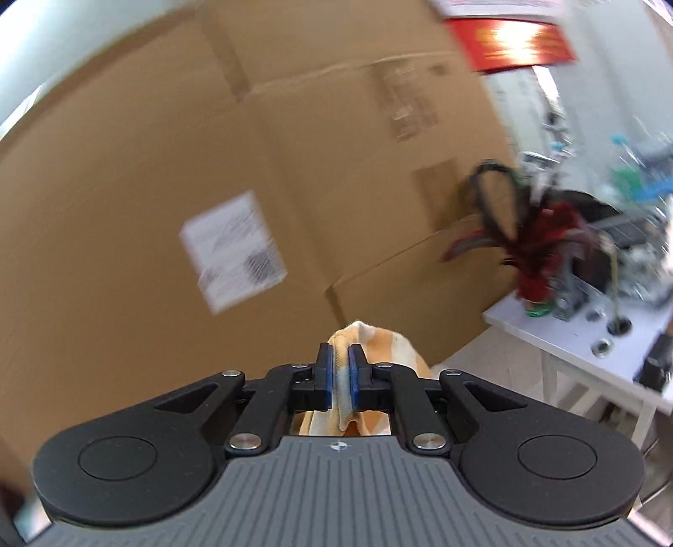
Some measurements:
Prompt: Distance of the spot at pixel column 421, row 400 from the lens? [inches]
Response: Close to 3 inches.

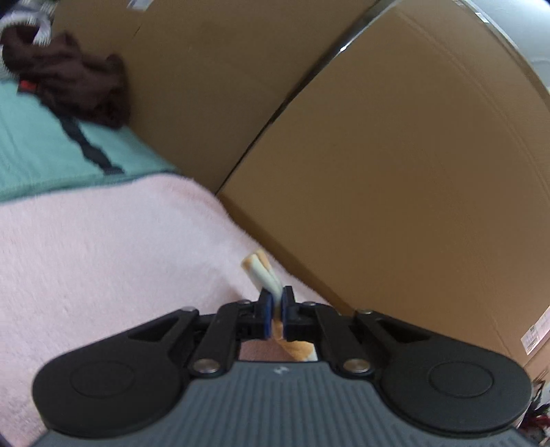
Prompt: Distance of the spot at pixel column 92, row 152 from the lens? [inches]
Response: Close to 9 inches.

